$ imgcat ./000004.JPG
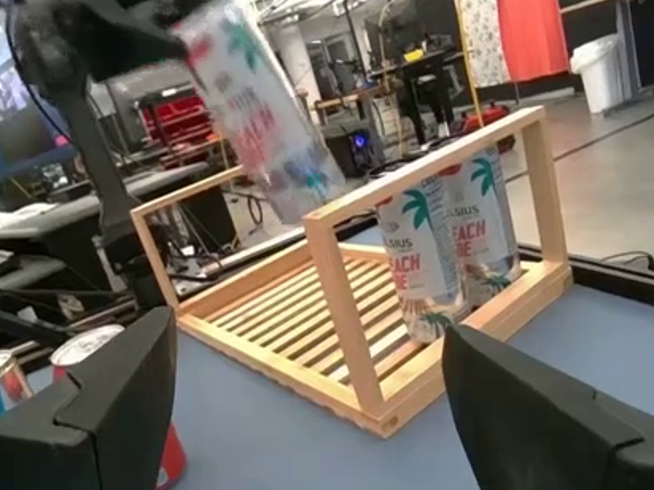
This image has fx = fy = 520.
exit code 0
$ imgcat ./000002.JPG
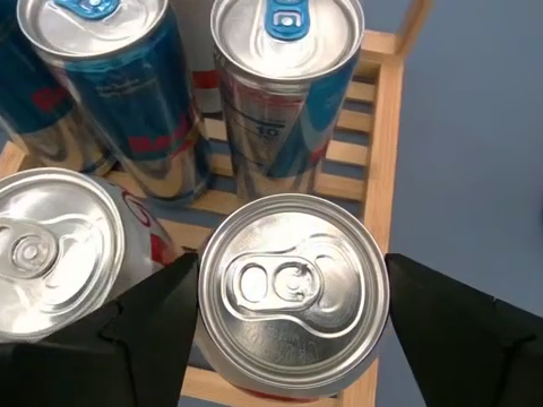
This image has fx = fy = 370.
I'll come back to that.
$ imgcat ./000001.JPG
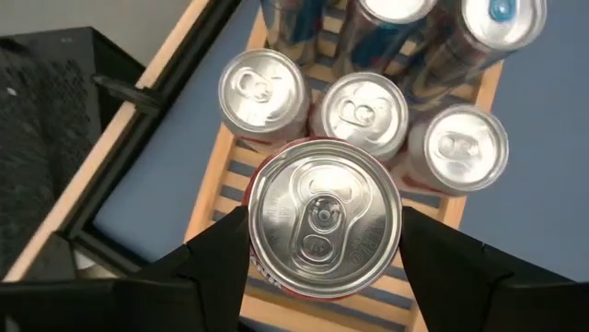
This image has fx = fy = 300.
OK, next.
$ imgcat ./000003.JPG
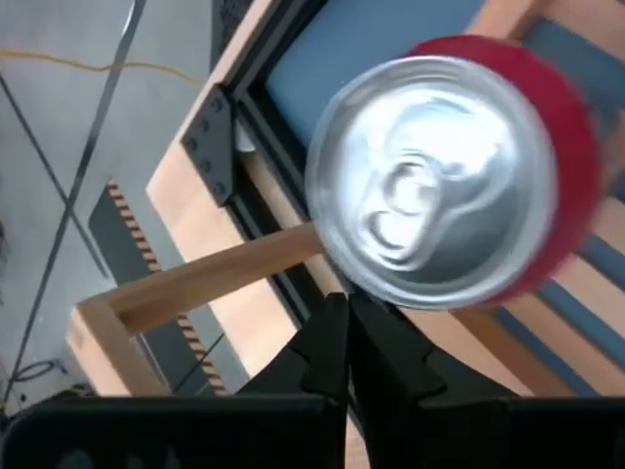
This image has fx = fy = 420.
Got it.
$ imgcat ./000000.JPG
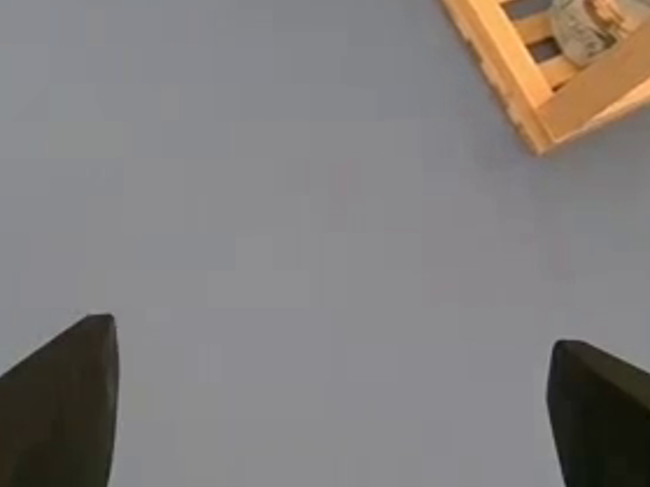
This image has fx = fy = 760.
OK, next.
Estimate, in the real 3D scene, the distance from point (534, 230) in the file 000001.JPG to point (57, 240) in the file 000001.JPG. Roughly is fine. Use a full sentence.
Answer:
From point (534, 230) in the file 000001.JPG to point (57, 240) in the file 000001.JPG it is 507 mm.
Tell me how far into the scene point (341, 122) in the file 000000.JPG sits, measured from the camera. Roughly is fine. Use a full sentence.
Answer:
The distance from the camera to point (341, 122) in the file 000000.JPG is 362 mm.
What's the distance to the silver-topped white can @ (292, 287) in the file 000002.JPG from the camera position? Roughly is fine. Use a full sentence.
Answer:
The distance from the camera to the silver-topped white can @ (292, 287) in the file 000002.JPG comes out to 114 mm.
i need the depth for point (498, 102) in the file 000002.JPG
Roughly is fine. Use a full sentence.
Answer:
Point (498, 102) in the file 000002.JPG appears at a camera distance of 305 mm.
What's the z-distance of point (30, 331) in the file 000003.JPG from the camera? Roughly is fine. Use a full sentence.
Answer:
The distance from the camera to point (30, 331) in the file 000003.JPG comes out to 3478 mm.
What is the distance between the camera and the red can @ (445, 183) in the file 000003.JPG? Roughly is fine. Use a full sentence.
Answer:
The range from the camera to the red can @ (445, 183) in the file 000003.JPG is 88 mm.
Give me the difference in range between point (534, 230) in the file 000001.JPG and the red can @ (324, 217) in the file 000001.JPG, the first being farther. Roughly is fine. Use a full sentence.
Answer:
The range offset of point (534, 230) in the file 000001.JPG beyond the red can @ (324, 217) in the file 000001.JPG is 214 mm.
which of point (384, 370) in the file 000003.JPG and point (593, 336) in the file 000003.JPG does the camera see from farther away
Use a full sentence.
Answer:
Comparing how far point (384, 370) in the file 000003.JPG and point (593, 336) in the file 000003.JPG are from the camera, the farther is point (593, 336) in the file 000003.JPG.
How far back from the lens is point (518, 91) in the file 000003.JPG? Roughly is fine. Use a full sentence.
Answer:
From the lens, point (518, 91) in the file 000003.JPG is about 82 mm away.
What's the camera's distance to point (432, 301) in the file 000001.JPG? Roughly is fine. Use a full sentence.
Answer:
Point (432, 301) in the file 000001.JPG lies at roughly 83 mm from the camera.
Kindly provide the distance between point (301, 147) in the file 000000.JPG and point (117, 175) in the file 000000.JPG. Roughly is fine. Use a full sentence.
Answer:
Point (117, 175) in the file 000000.JPG lies at a distance from point (301, 147) in the file 000000.JPG of about 85 mm.
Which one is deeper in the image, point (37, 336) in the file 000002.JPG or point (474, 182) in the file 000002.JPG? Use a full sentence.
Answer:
For point (474, 182) in the file 000002.JPG versus point (37, 336) in the file 000002.JPG, the deeper object is point (474, 182) in the file 000002.JPG.
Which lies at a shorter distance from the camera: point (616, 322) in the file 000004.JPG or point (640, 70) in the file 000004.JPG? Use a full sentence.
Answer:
Looking at point (616, 322) in the file 000004.JPG and point (640, 70) in the file 000004.JPG, the camera sits closer to point (616, 322) in the file 000004.JPG.
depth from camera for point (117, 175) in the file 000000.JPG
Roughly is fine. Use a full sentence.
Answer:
The estimated depth of point (117, 175) in the file 000000.JPG from the camera is 318 mm.
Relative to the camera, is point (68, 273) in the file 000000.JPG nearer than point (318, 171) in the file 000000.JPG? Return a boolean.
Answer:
True
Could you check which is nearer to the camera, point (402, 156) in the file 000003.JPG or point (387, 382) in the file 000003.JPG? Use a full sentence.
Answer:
The nearer to the camera, of point (402, 156) in the file 000003.JPG and point (387, 382) in the file 000003.JPG, is point (387, 382) in the file 000003.JPG.
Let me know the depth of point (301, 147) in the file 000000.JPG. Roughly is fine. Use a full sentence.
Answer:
Along the camera's viewing axis, point (301, 147) in the file 000000.JPG is 351 mm out.
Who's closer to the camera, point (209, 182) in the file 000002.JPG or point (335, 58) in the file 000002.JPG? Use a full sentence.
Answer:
When point (209, 182) in the file 000002.JPG and point (335, 58) in the file 000002.JPG are compared by distance to the camera, the closer is point (335, 58) in the file 000002.JPG.
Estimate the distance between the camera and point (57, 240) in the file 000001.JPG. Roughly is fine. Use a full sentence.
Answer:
Point (57, 240) in the file 000001.JPG lies at roughly 306 mm from the camera.
